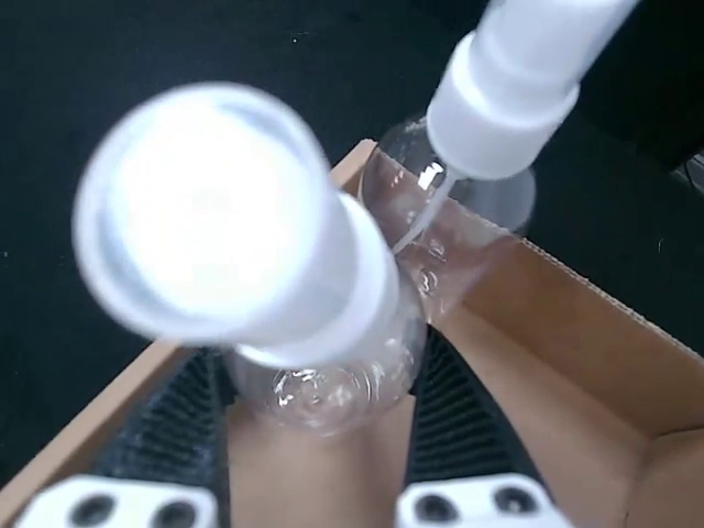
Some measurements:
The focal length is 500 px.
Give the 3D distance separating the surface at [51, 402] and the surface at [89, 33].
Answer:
about 150 millimeters
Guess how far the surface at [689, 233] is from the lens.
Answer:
about 204 millimeters
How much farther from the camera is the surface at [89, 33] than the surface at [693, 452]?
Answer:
about 57 millimeters
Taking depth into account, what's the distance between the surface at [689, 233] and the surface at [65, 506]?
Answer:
about 228 millimeters
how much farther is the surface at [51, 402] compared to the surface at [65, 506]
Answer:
about 85 millimeters
